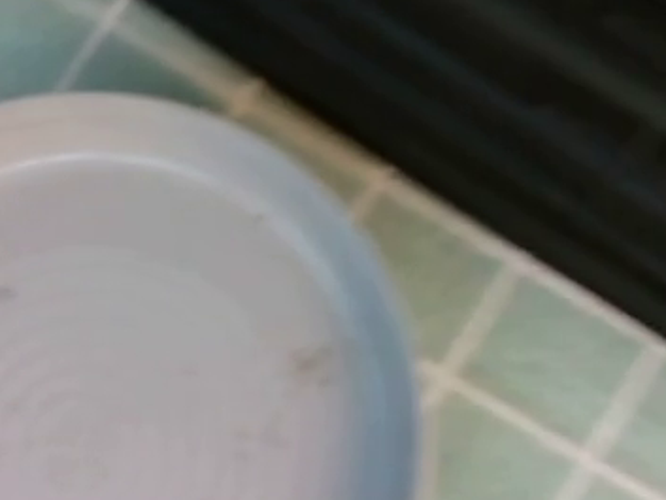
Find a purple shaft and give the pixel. No purple shaft in this image
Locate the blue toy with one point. Not visible
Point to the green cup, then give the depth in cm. No green cup visible
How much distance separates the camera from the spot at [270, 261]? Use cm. 33.5 cm
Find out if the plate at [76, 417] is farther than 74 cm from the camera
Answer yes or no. No
